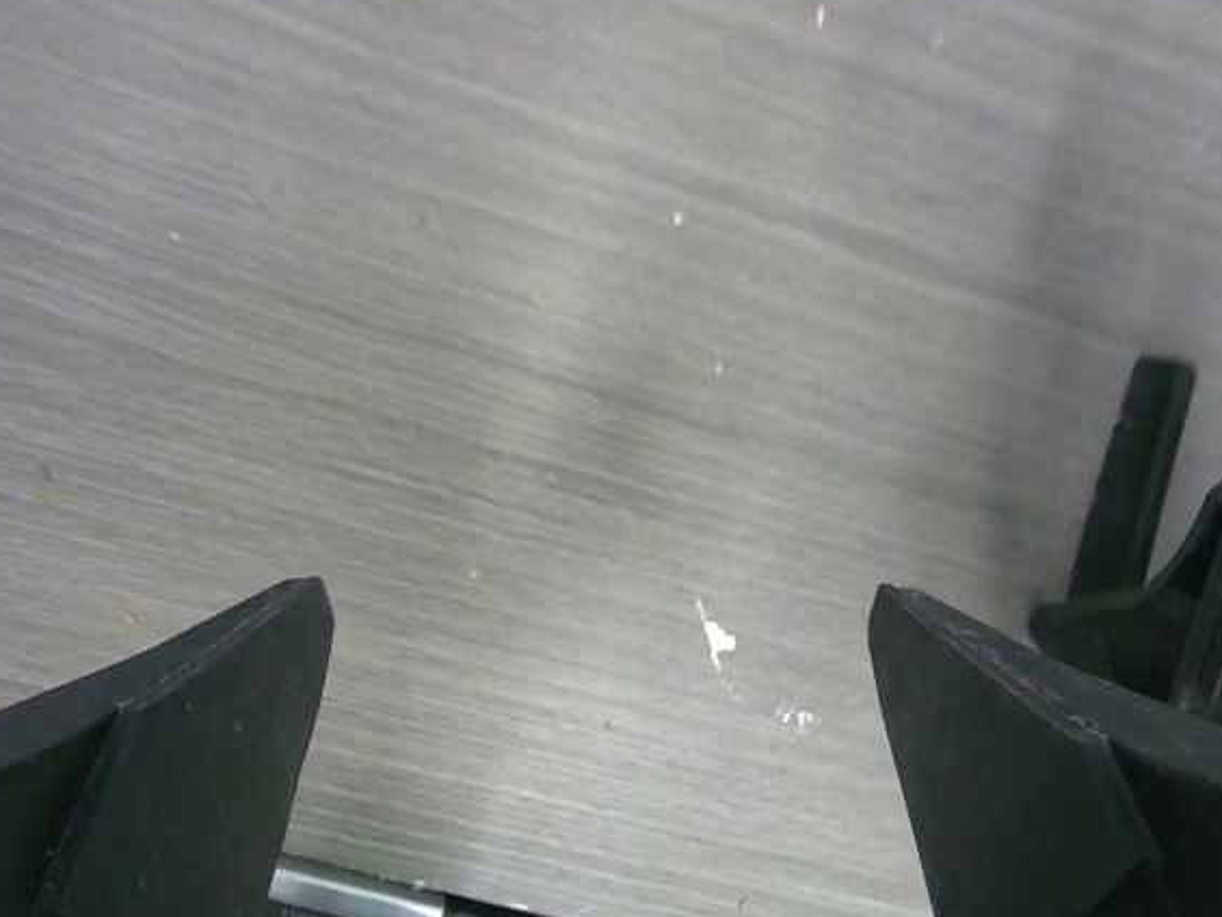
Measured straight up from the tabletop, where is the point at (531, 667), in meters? 0.000 metres
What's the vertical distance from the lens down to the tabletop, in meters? 0.278 metres
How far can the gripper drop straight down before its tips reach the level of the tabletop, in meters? 0.132 metres
